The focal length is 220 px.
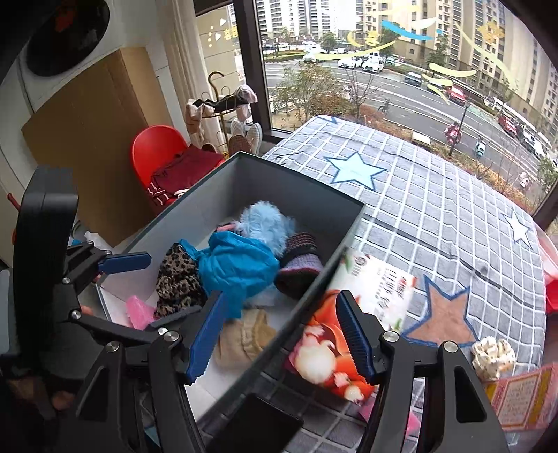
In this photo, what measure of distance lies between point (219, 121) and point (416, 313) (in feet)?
4.816

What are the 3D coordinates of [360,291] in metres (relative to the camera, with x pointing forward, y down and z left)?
(0.206, 0.054, -0.082)

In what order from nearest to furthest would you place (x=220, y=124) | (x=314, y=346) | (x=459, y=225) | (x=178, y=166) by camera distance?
(x=314, y=346) < (x=459, y=225) < (x=178, y=166) < (x=220, y=124)

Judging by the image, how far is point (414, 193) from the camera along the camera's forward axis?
1.202ft

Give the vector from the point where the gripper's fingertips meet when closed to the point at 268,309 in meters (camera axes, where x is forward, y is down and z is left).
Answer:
(0.140, 0.055, 0.016)

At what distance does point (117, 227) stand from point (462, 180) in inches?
62.26

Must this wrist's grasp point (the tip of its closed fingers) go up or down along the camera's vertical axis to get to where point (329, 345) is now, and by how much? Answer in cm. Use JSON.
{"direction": "down", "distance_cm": 6.2}

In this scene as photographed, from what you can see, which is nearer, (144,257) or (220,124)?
(144,257)

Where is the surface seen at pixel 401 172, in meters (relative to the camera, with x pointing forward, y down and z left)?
(0.403, -0.146, -0.266)

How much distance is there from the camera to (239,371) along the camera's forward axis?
225 mm

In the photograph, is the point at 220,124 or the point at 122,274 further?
the point at 220,124

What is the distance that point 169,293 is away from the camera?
0.220 metres

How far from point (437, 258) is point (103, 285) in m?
0.488

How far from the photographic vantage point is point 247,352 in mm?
211

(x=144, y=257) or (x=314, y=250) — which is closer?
(x=144, y=257)

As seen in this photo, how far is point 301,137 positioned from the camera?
493 millimetres

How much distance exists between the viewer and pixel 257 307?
262 mm

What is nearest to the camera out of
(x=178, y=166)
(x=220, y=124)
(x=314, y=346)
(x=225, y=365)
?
(x=314, y=346)

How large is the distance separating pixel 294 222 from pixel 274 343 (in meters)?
0.162

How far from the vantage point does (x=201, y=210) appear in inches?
11.99

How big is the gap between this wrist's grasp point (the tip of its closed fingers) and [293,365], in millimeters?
92

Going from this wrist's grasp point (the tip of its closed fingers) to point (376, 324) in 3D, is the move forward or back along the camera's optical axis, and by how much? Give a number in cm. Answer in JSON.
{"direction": "back", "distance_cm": 4.3}

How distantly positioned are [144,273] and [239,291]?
164mm

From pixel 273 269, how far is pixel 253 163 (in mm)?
169

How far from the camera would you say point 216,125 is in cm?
121.8

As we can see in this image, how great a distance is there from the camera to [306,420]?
183 millimetres

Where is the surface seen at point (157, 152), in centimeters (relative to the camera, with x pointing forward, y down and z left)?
(83.2, -40.1, 57.3)
